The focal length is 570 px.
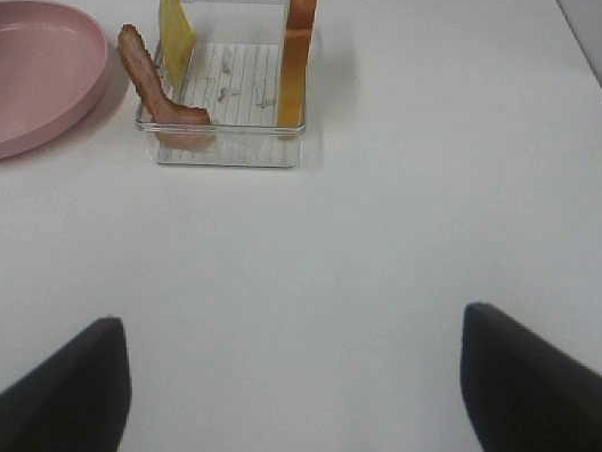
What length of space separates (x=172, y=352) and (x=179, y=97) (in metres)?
0.251

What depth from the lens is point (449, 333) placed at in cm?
38.6

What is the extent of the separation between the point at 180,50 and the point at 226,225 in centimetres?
20.1

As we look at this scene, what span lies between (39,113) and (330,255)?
0.955 ft

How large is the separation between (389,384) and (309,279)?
90 mm

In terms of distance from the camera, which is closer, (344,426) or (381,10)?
(344,426)

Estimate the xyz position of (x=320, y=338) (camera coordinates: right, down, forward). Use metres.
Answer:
(0.013, 0.074, 0.381)

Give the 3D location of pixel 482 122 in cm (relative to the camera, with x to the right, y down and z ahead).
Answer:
(16.2, -9.2, 51.2)

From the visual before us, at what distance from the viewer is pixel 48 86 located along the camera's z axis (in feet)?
1.710

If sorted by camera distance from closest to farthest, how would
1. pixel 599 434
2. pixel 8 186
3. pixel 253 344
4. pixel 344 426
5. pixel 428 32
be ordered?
pixel 599 434 < pixel 344 426 < pixel 253 344 < pixel 8 186 < pixel 428 32

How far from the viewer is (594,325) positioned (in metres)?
0.393

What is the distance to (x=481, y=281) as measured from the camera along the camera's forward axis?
1.351 feet

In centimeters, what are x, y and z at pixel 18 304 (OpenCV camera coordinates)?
(-19.3, 5.3, 39.1)

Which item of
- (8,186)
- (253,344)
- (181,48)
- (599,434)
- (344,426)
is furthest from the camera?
(181,48)

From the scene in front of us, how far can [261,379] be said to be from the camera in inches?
14.31

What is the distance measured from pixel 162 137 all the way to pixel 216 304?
0.145m

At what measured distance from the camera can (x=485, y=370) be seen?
0.362 ft

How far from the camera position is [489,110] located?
1.711 ft

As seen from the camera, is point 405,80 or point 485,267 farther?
point 405,80

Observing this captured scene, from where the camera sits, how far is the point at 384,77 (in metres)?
0.547

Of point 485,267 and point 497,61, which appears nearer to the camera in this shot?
point 485,267

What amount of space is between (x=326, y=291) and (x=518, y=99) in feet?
0.906

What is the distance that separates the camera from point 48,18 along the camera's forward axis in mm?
562
